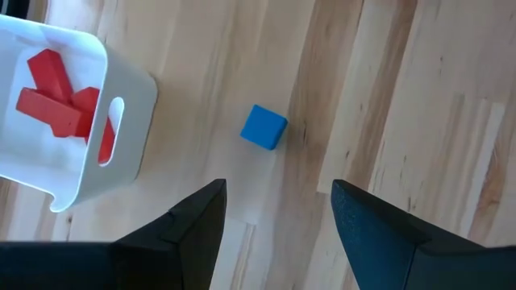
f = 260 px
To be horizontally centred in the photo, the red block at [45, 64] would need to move right.
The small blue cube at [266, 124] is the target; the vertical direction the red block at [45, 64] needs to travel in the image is down.
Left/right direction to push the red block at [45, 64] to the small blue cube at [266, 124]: right.
